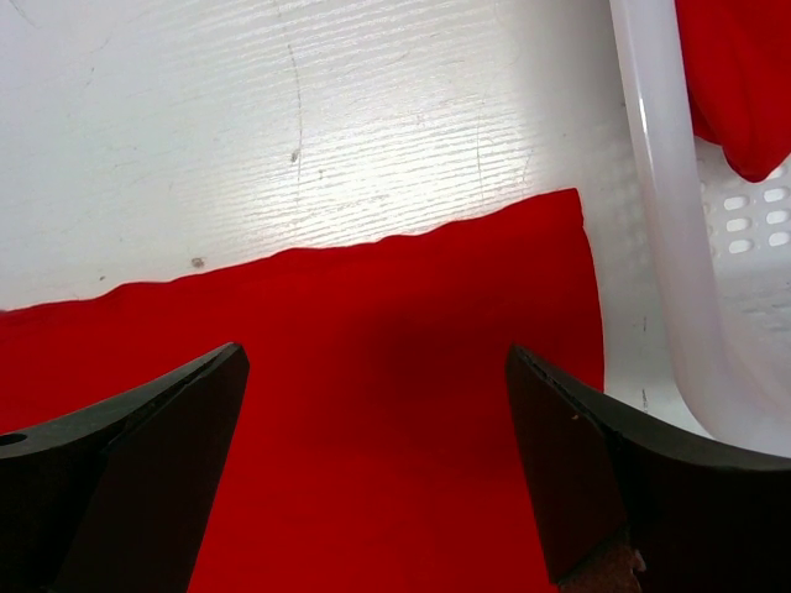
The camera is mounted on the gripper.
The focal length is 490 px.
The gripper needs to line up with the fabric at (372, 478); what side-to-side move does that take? Left 6mm.
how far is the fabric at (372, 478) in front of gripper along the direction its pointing Approx. 5mm.
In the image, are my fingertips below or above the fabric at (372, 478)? Above.
